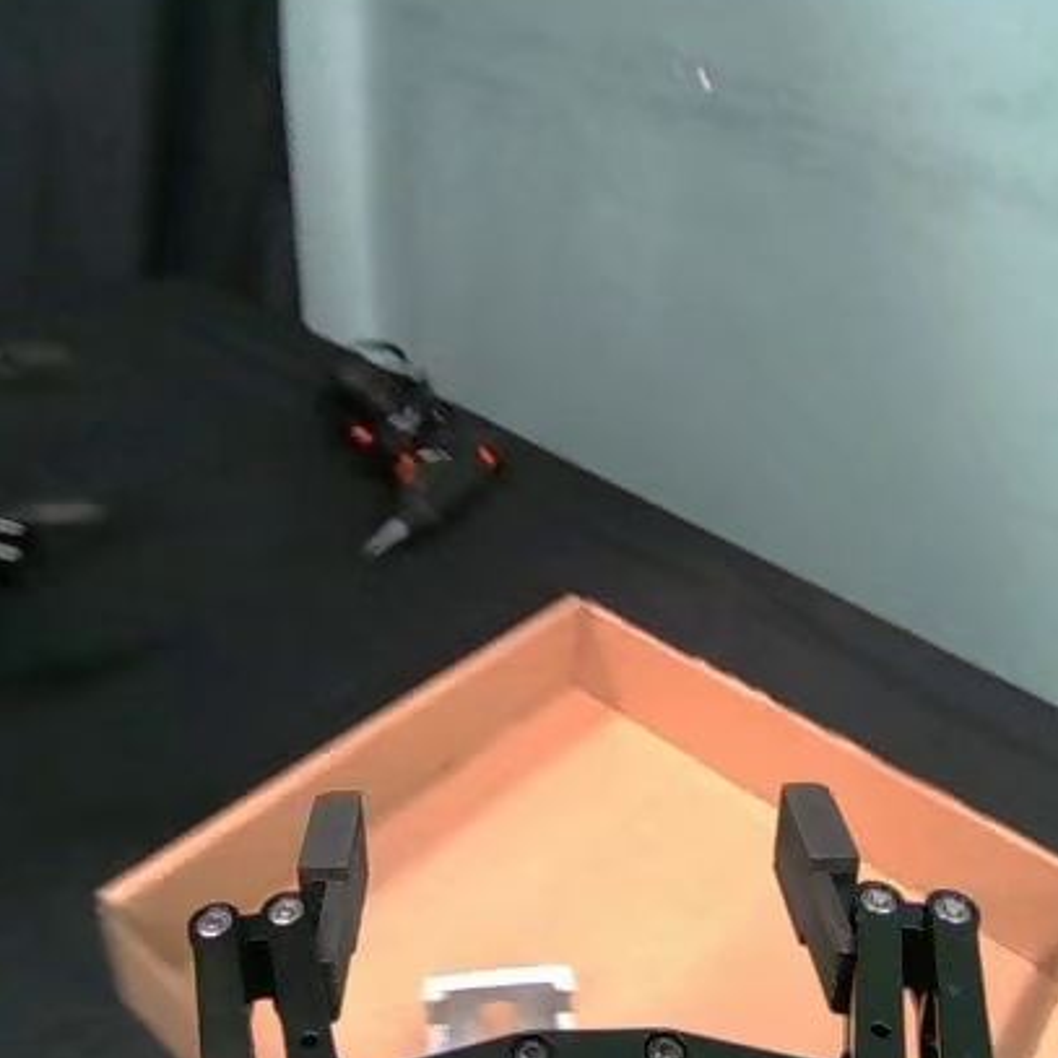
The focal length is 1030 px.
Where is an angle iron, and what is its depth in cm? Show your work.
Location: (497, 999)
Endpoints: (427, 1015), (573, 991)
Apparent size = sqrt((573 - 427)^2 + (1015 - 991)^2) = 148 px
True size: about 3.6 cm
Distance = focal length * true size / apparent size = 1030 * 3.6 / 148 = 25.1 cm
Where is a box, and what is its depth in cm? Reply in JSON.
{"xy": [549, 853], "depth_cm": 33.6}
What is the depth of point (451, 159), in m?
1.004
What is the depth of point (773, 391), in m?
0.803
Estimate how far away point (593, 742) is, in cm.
38.3
